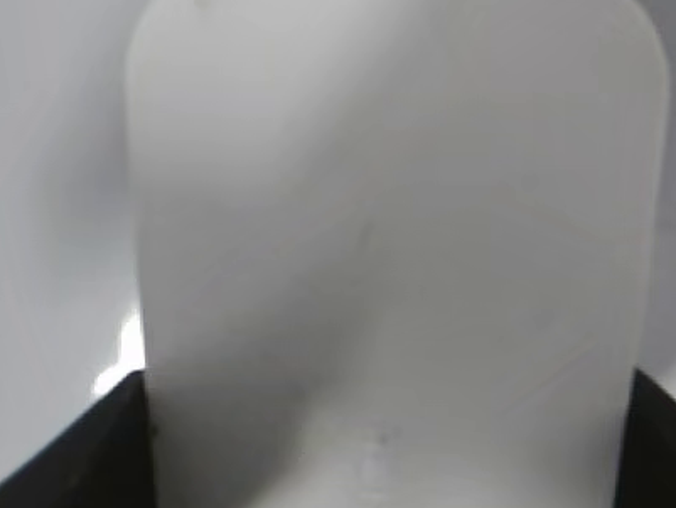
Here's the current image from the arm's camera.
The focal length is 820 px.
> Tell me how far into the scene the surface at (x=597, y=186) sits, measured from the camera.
~3.7 inches
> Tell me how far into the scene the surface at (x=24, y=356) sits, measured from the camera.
~6.0 inches
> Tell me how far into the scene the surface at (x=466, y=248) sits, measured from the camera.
~3.9 inches
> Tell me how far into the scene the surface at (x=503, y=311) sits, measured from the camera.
~3.9 inches
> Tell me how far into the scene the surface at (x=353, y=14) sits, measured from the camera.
~3.6 inches
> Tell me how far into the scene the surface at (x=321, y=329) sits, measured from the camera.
~4.1 inches
